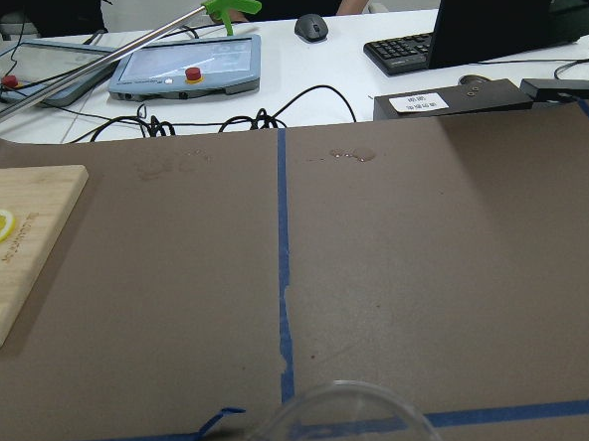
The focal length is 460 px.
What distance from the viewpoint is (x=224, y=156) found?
570mm

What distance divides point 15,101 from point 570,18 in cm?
97.7

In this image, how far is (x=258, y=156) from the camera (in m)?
0.566

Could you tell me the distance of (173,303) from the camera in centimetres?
40.9

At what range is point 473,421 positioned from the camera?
31.6 centimetres

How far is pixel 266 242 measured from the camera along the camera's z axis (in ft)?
1.500

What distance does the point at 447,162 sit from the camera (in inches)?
21.08

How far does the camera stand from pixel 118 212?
505 millimetres

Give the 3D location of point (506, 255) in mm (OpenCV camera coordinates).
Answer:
(198, 33, 425)

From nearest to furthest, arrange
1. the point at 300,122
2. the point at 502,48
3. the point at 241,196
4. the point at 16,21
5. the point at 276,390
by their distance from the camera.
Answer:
the point at 276,390 → the point at 241,196 → the point at 502,48 → the point at 300,122 → the point at 16,21

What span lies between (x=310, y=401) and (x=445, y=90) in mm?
579

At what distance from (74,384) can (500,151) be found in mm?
503

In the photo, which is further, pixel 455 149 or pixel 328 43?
pixel 328 43

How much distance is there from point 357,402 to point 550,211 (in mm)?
297

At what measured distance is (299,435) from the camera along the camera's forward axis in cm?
30.1

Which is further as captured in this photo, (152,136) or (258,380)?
(152,136)

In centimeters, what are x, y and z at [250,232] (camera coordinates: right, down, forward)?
(-4.5, 1.3, 46.8)

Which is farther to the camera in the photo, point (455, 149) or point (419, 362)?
point (455, 149)

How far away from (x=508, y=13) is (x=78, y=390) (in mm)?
660

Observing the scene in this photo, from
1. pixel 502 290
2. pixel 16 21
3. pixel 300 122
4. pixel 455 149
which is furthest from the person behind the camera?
pixel 16 21

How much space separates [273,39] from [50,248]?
0.801 metres

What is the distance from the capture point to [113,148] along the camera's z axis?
59.6 cm

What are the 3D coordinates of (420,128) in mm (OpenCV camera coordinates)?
(162, -119, 592)
